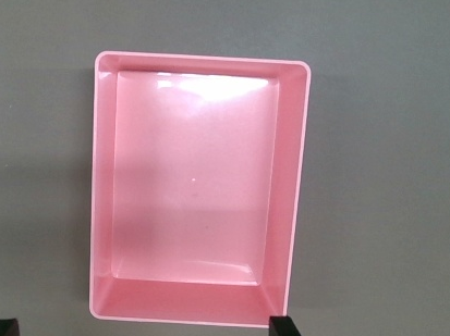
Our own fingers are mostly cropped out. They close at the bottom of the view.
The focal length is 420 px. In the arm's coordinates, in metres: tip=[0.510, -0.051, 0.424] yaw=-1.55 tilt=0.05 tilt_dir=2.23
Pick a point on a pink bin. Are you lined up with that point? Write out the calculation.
Pink bin: at (197, 150)
Where the gripper would land: (173, 170)
Offset right in the image ~ 0.034 m
Offset up in the image ~ 0.027 m
Image right, in the arm's axes = (cos(yaw), sin(yaw)) = (cos(-1.55), sin(-1.55)) = (0.021, -1.000)
Image up, in the arm's axes = (-sin(yaw), cos(yaw)) = (1.000, 0.021)
Move = offset right * image right + offset up * image up = 0.034 * (0.021, -1.000) + 0.027 * (1.000, 0.021) = (0.028, -0.033) m
New position = tip + move = (0.510, -0.051) + (0.028, -0.033) = (0.538, -0.084) m
Distance to move = sqrt(0.028**2 + (-0.033)**2) = 0.043 m
Lined up (within 0.02 m)? 0.043 >= 0.02, so no
